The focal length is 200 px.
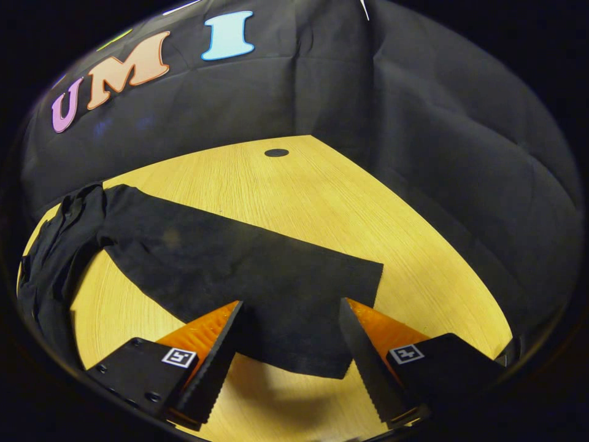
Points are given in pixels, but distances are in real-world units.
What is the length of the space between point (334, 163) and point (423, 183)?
42.6cm

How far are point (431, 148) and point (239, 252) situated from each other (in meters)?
0.663

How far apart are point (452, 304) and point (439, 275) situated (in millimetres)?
39

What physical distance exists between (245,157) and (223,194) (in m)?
0.178

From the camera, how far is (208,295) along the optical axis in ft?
0.497

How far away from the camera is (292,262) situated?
0.595 feet

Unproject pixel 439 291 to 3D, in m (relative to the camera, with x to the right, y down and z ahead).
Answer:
(0.143, 0.072, 0.147)

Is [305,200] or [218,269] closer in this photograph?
[218,269]

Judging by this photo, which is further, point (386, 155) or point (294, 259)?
point (386, 155)

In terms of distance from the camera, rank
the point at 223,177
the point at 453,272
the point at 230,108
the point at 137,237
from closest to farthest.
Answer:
the point at 453,272 → the point at 137,237 → the point at 223,177 → the point at 230,108

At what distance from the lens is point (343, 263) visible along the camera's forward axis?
180 mm

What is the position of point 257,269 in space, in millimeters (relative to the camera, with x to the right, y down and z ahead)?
(-33, 49, 174)

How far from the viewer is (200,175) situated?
35.9 cm

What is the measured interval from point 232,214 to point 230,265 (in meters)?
0.092

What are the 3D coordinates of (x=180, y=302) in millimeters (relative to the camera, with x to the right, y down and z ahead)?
(-100, 78, 142)

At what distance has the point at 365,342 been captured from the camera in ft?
0.283

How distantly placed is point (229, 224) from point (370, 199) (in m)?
0.193

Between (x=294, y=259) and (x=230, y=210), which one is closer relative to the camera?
(x=294, y=259)

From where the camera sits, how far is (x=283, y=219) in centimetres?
23.6

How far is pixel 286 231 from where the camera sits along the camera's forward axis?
8.61 inches

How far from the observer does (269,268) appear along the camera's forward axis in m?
0.175

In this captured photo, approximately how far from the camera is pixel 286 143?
51.2 centimetres

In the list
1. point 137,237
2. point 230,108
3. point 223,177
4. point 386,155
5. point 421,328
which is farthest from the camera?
point 386,155
